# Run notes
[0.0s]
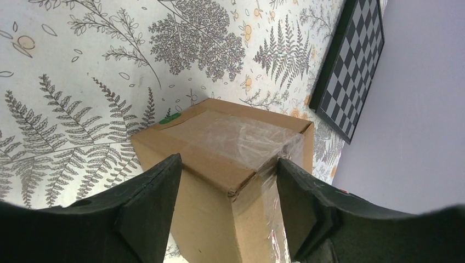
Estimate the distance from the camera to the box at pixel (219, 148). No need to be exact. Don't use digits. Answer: sixteen centimetres
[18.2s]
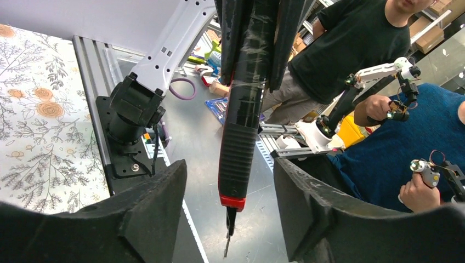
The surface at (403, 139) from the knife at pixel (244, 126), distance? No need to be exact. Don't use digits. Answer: ninety-nine centimetres
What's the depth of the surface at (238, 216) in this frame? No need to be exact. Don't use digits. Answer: fifty-four centimetres
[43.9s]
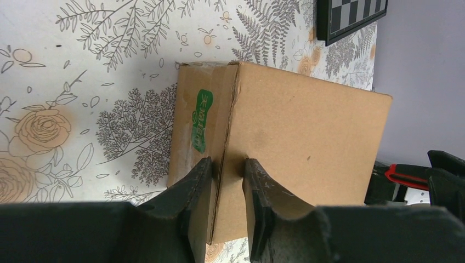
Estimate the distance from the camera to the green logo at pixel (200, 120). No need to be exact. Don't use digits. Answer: seventeen centimetres
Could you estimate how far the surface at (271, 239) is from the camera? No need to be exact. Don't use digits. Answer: six centimetres
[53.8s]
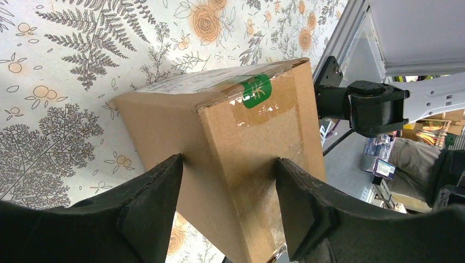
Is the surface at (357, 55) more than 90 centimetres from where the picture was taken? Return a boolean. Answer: false
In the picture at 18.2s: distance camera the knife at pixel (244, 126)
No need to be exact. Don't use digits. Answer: eleven centimetres
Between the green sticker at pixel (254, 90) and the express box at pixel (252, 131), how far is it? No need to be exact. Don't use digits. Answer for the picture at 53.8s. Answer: two centimetres
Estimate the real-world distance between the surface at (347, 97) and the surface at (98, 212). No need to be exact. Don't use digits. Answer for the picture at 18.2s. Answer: ninety-six centimetres
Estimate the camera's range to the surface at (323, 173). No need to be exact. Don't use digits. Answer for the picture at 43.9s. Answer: twenty centimetres
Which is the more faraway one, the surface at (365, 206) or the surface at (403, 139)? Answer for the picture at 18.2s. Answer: the surface at (403, 139)
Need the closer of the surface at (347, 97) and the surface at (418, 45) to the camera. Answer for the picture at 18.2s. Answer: the surface at (347, 97)
